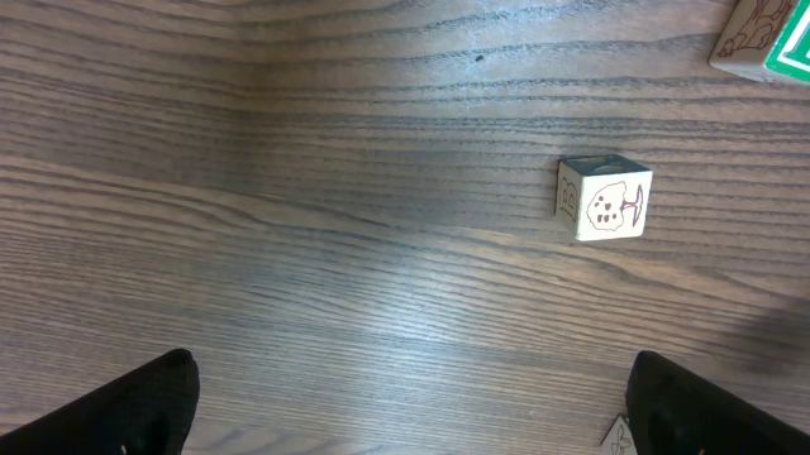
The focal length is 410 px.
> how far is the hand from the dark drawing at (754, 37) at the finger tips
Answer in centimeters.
about 18.8 cm
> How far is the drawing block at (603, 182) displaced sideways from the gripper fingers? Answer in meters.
0.083 m right
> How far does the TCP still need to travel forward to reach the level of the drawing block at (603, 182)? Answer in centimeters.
about 9.3 cm
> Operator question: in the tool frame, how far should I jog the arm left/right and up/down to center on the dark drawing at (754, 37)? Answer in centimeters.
13.8 cm right; 6.9 cm up
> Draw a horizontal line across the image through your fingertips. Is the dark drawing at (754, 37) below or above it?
above
